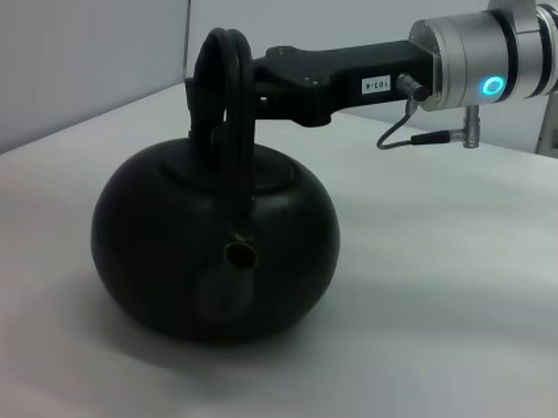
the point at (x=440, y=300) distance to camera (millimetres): 496
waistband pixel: Not in this picture
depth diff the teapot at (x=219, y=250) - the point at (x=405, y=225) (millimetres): -222
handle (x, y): (x=228, y=87)
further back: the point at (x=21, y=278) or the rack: No rack in this image
